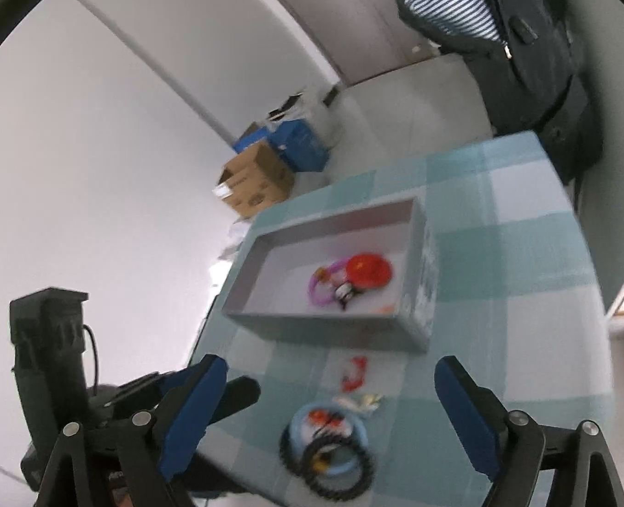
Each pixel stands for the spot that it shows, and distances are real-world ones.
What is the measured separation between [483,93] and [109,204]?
3.698 feet

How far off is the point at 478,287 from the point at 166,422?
20.6cm

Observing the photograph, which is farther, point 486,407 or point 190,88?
point 190,88

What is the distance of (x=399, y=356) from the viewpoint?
19.1cm

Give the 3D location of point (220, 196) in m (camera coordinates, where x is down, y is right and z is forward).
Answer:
(-0.245, -0.388, 1.153)

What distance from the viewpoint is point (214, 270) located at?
114.3 centimetres

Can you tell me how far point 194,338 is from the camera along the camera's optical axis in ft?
3.504

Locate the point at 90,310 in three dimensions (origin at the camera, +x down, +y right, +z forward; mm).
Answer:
(174, -780, 755)

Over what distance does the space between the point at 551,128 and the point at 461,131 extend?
2.911 ft

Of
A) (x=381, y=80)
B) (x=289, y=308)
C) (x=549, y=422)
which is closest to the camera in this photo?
(x=549, y=422)

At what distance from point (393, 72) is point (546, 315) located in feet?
7.685

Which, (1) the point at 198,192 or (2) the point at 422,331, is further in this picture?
(1) the point at 198,192

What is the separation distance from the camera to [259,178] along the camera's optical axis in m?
1.075

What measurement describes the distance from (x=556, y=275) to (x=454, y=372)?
0.138m

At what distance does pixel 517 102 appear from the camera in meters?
0.263

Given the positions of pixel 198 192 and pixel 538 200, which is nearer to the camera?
pixel 538 200

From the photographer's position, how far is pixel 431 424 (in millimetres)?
144

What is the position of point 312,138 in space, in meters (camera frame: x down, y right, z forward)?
(-0.576, -0.007, 1.347)

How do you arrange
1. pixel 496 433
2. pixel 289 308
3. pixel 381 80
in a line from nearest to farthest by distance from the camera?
pixel 496 433
pixel 289 308
pixel 381 80

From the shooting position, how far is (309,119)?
53.78 inches

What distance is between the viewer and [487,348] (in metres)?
0.153

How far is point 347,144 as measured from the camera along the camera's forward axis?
1.435m

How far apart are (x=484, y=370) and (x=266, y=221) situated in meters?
0.379
